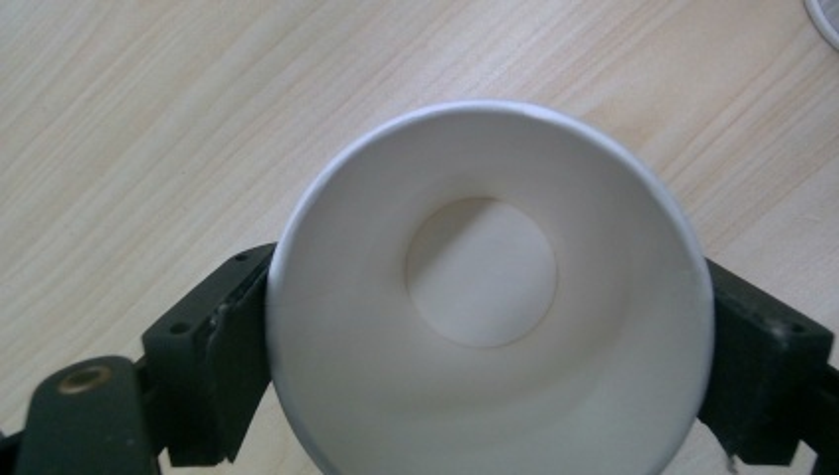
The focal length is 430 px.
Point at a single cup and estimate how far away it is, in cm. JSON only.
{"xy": [489, 297], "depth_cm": 14.7}
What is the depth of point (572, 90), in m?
0.161
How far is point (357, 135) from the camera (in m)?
0.170
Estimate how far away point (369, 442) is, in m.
0.084
